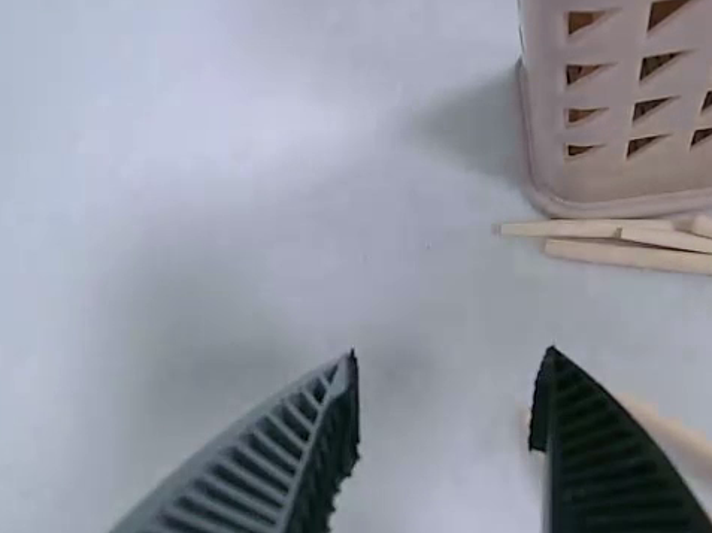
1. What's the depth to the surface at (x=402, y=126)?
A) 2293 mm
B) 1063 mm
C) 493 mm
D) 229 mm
D
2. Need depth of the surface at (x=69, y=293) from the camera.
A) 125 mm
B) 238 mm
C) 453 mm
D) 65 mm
B
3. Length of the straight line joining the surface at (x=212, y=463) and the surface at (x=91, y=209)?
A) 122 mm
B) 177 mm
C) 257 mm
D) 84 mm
B
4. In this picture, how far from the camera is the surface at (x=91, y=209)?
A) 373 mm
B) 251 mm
B
